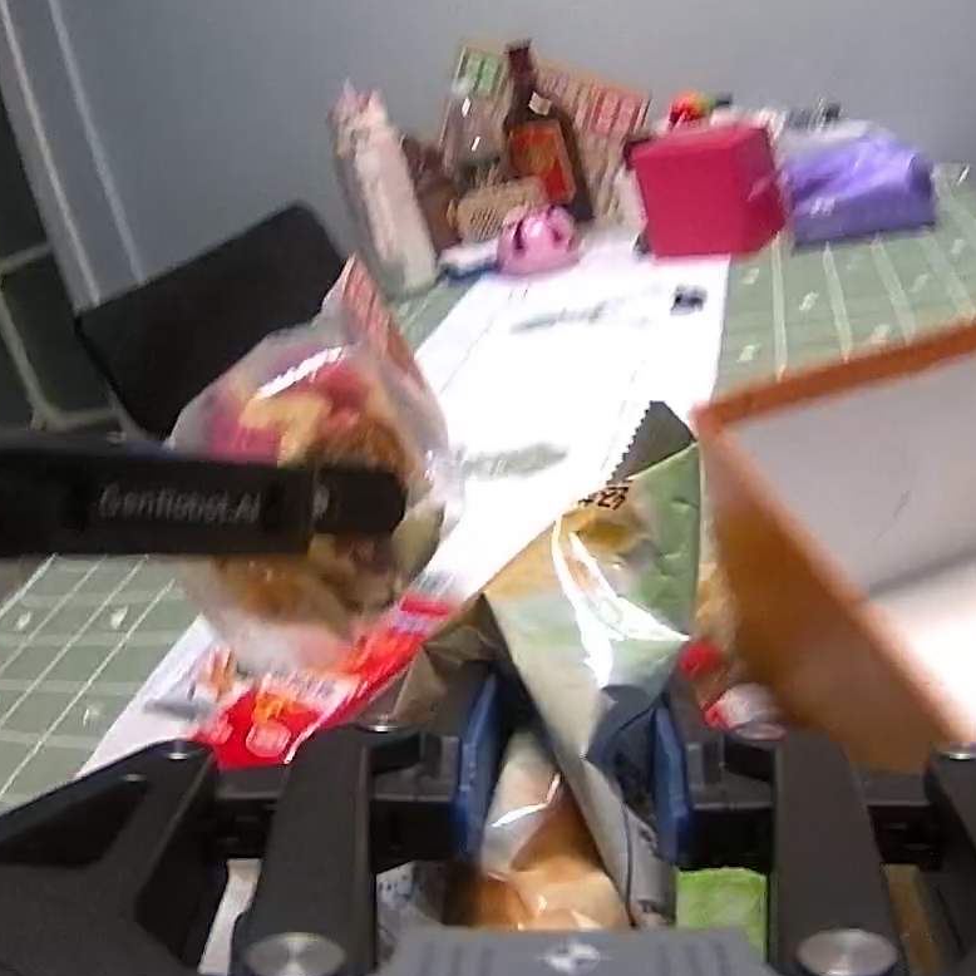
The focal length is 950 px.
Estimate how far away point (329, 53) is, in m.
1.211
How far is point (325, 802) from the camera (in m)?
0.080
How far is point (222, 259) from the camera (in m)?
1.081
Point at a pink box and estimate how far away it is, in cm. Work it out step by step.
Pixel: (710, 186)
Edges: (643, 206), (777, 176)
Size in pixels = sqrt((777 - 643)**2 + (206 - 176)**2) = 137 px
Actual size ~ 14.1 cm
Depth = focal length * actual size / size in pixels = 950 * 14.1 / 137 = 97.8 cm
